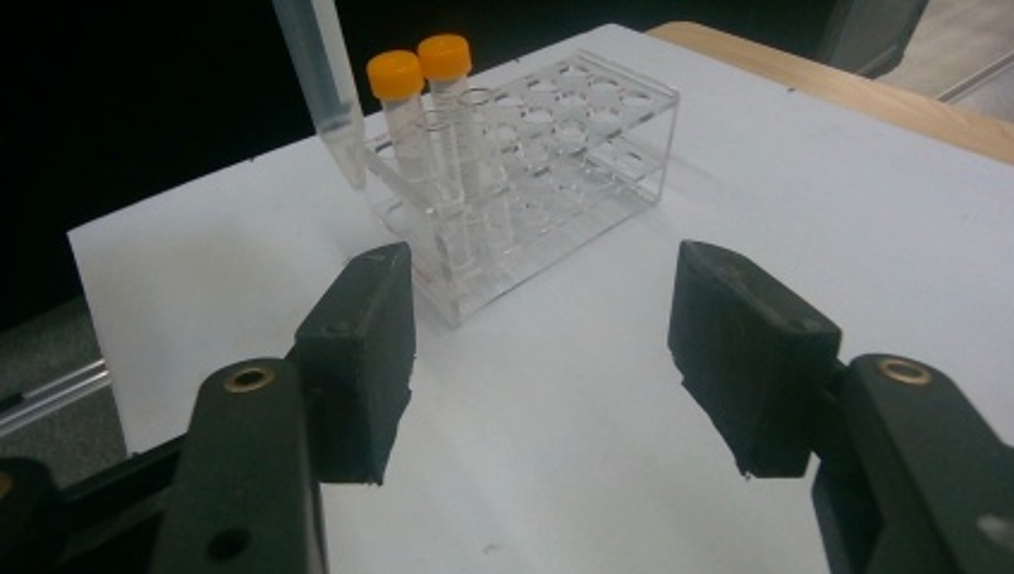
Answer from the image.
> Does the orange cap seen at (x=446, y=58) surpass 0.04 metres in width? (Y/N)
N
